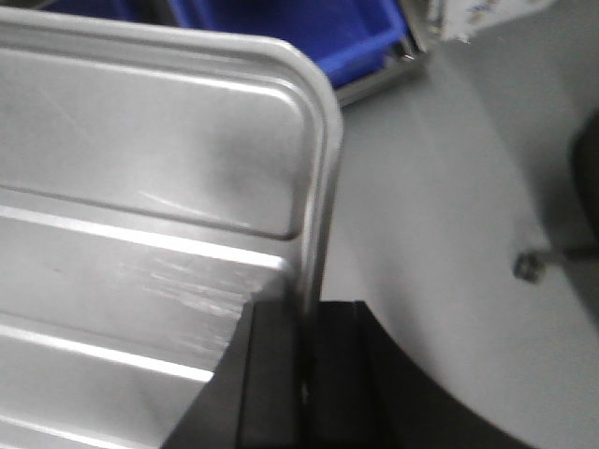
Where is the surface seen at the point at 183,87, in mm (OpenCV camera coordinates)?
(-29, -31, 117)

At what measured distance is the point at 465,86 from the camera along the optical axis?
3.548 feet

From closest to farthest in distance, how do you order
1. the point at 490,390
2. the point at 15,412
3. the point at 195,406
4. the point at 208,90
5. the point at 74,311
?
the point at 195,406, the point at 208,90, the point at 74,311, the point at 15,412, the point at 490,390

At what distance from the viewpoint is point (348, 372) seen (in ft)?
0.28

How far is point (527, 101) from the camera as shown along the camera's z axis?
3.437ft

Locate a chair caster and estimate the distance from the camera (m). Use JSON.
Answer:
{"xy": [528, 267], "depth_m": 1.059}

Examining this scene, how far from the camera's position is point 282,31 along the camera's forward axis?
0.92m

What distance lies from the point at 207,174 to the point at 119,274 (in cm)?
4.0

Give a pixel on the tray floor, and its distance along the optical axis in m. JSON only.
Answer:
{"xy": [141, 139], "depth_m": 0.119}

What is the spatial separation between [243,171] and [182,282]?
0.04m

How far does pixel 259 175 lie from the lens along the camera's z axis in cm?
12.0

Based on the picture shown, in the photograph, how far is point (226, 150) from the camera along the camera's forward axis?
0.382 feet

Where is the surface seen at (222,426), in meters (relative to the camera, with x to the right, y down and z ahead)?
(-0.012, 0.033, 0.070)

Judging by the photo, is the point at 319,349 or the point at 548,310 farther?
the point at 548,310

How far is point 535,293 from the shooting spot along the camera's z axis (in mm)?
984

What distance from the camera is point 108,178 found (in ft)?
0.41

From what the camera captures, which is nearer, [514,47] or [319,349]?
[319,349]

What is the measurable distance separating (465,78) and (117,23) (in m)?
1.09
